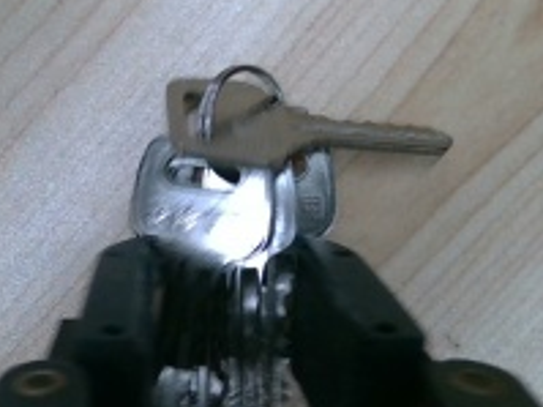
The surface at [58, 55] has a depth from the camera of 11 cm.
The distance from the camera to the surface at [326, 274] is 8 cm.
Checking the surface at [154, 137] against the surface at [377, 315], the farther from the camera turns out to be the surface at [154, 137].
The estimated depth of the surface at [394, 331] from the camera is 7 cm.
